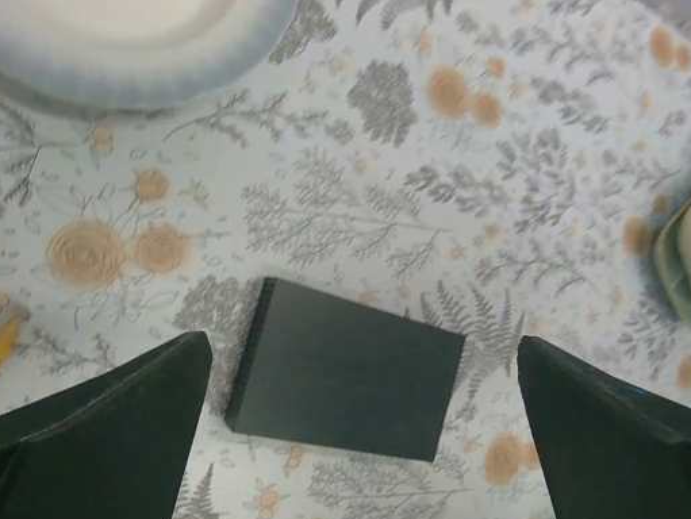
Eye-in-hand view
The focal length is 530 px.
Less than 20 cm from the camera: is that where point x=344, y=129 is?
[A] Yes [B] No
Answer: B
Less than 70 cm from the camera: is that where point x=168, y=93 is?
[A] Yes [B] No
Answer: A
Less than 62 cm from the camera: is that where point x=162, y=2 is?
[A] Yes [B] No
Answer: A
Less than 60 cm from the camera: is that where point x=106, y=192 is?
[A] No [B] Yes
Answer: B
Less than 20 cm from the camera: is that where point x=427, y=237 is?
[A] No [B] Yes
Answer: A
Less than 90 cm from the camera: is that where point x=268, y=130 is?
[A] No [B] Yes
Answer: B
